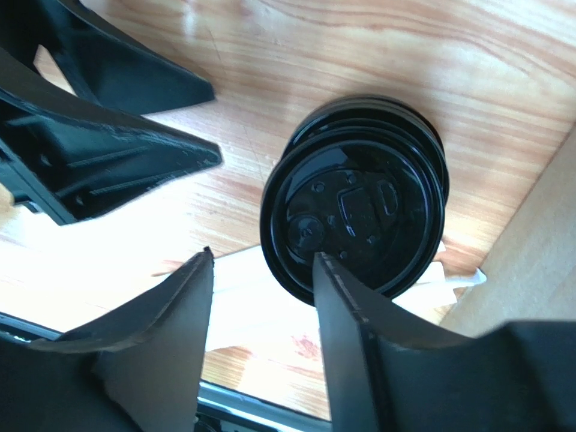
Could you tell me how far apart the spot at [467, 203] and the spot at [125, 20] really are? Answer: 0.237 metres.
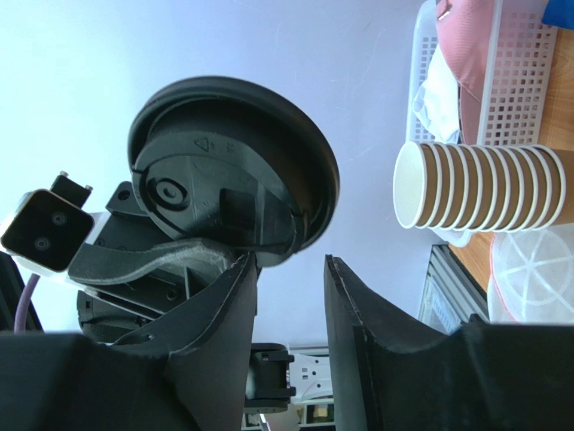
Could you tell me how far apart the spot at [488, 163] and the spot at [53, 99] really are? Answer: 0.715 metres.
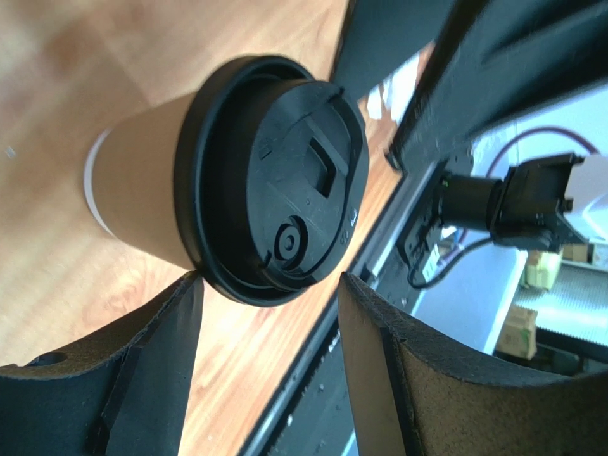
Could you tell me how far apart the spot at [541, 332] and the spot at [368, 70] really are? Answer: 4.690 metres.
